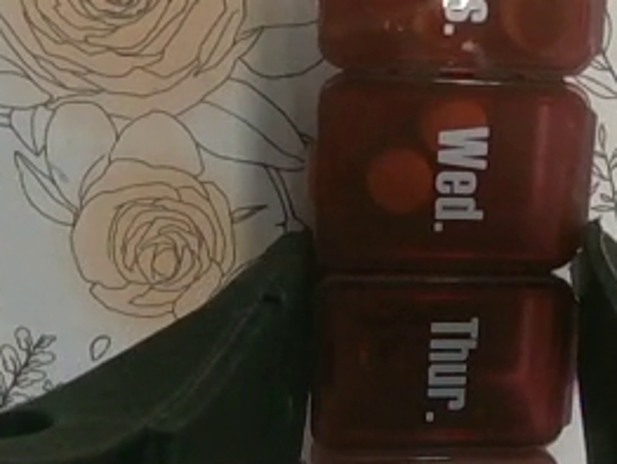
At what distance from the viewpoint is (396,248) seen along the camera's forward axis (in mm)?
130

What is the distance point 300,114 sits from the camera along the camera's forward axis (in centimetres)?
14.9

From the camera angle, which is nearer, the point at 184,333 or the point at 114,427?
the point at 114,427

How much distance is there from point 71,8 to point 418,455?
0.278 feet

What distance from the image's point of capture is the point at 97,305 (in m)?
0.16

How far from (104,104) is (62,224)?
0.02m

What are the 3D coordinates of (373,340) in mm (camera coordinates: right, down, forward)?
(9, 15, 133)

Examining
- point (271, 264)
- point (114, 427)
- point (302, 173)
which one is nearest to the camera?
point (114, 427)

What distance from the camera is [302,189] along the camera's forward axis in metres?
0.15

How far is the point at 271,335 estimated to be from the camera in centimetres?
11.2

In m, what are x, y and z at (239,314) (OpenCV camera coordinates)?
(-0.008, 0.009, 0.110)

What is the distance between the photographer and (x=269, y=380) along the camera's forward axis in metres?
0.11

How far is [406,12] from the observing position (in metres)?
0.12

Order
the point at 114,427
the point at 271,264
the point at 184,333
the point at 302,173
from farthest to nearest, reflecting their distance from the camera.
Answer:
the point at 302,173, the point at 271,264, the point at 184,333, the point at 114,427

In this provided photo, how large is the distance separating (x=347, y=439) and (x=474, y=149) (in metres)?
0.05

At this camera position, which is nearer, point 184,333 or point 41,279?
point 184,333

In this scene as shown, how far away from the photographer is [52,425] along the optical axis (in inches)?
3.11

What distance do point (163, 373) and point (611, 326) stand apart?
5.1 centimetres

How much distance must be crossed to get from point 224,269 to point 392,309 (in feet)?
0.12

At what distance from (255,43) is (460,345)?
0.184 feet

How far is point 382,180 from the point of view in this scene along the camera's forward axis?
0.13 meters

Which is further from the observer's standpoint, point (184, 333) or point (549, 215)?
point (549, 215)

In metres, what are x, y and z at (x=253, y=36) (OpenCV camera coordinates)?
(-0.009, -0.031, 0.146)
